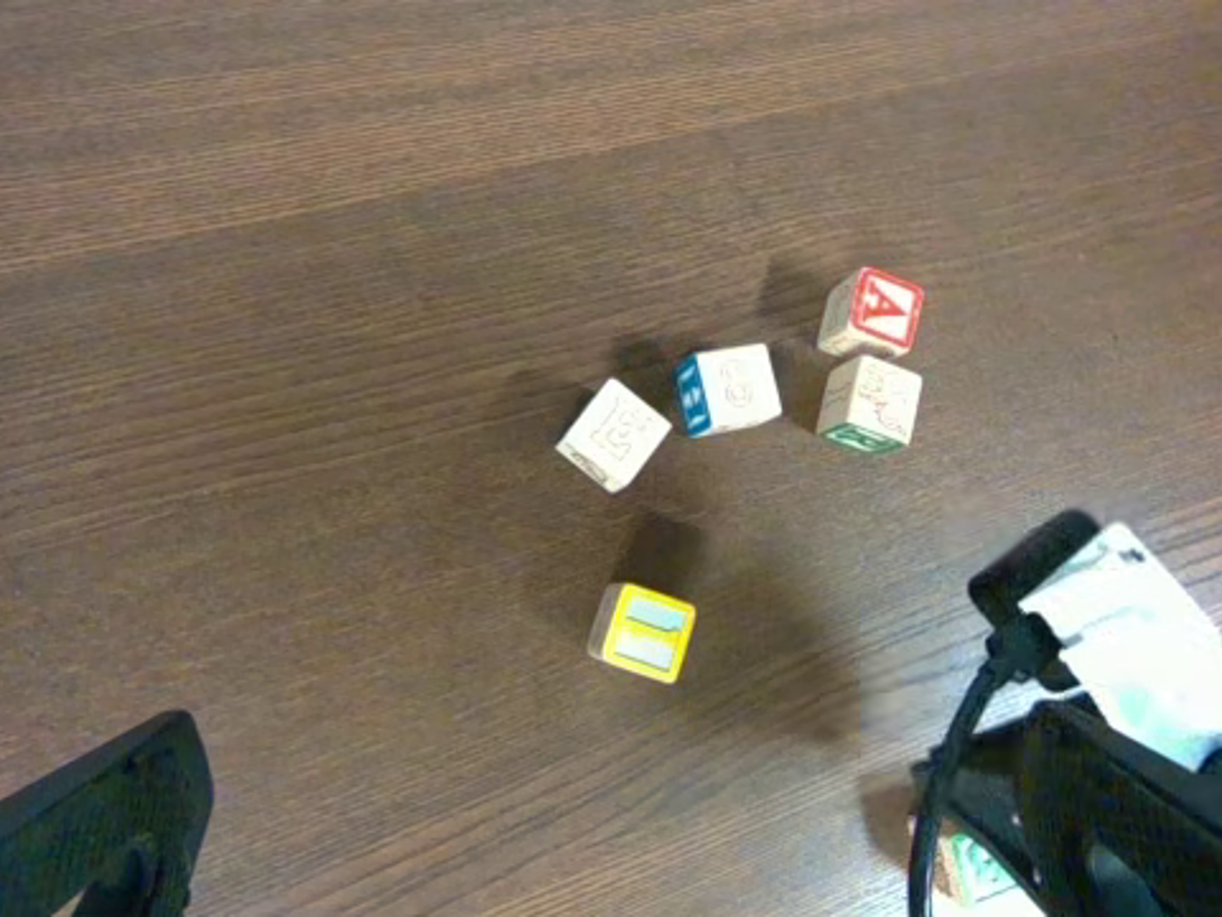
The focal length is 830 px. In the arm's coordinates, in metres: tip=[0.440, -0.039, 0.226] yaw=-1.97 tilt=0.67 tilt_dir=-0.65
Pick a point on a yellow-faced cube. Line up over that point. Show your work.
Yellow-faced cube: pixel (645, 630)
Where the gripper would land: (495, 658)
Offset right in the picture ≈ 0.053 m
Offset up in the picture ≈ 0.011 m
Picture right, in the arm's axes = (cos(yaw), sin(yaw)) = (cos(-1.97), sin(-1.97)) = (-0.389, -0.921)
Picture up, in the arm's axes = (-sin(yaw), cos(yaw)) = (0.921, -0.389)
Move = offset right × picture right + offset up × picture up = 0.053 × (-0.389, -0.921) + 0.011 × (0.921, -0.389) = (-0.010, -0.053) m
Target = tip + move = (0.440, -0.039) + (-0.010, -0.053) = (0.430, -0.092) m
Length of the move = √((-0.010)² + (-0.053)²) = 0.054 m
Lined up already (within 0.02 m)? 0.054 ≥ 0.02, so no
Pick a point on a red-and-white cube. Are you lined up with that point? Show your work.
Red-and-white cube: pixel (874, 309)
Where the gripper would land: (495, 658)
Offset right in the picture ≈ 0.151 m
Offset up in the picture ≈ 0.145 m
Picture right, in the arm's axes = (cos(yaw), sin(yaw)) = (cos(-1.97), sin(-1.97)) = (-0.389, -0.921)
Picture up, in the arm's axes = (-sin(yaw), cos(yaw)) = (0.921, -0.389)
Move = offset right × picture right + offset up × picture up = 0.151 × (-0.389, -0.921) + 0.145 × (0.921, -0.389) = (0.075, -0.195) m
Target = tip + move = (0.440, -0.039) + (0.075, -0.195) = (0.515, -0.234) m
Length of the move = √(0.075² + (-0.195)²) = 0.209 m
Lined up (within 0.02 m)? 0.209 ≥ 0.02, so no
